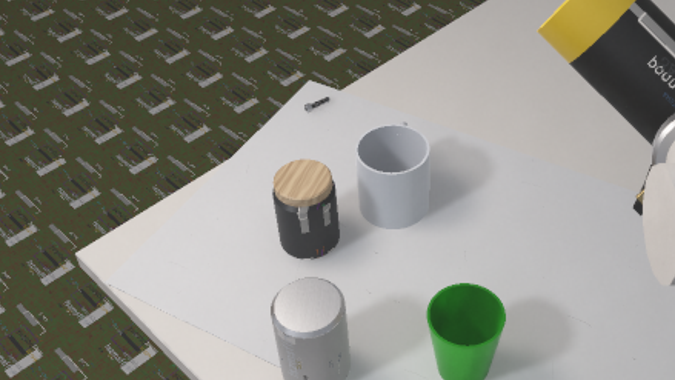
Q: Tell me the distance between the camera and the jar at column 306, row 208. Give it in centimetres. Leave out the unit.
A: 98.4
Q: Looking at this photo, what's the depth of the mug at column 392, row 190, in centimetres? Leave out the unit.
A: 102.3
Q: distance camera the cup at column 465, row 325
Give it in centimetres. Leave out the unit.
A: 92.5
